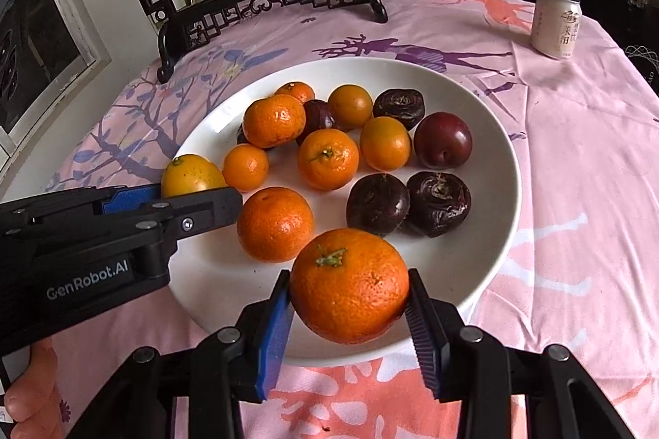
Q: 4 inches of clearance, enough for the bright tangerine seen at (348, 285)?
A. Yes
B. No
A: A
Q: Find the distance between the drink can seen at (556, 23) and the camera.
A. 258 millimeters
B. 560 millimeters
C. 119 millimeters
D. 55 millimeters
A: A
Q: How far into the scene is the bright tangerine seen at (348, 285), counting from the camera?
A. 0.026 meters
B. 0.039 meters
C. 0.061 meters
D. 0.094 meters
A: D
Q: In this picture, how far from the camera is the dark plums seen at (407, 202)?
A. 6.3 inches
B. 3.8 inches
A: A
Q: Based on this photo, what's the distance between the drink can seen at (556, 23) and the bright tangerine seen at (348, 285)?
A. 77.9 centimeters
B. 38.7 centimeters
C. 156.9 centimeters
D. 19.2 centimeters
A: B
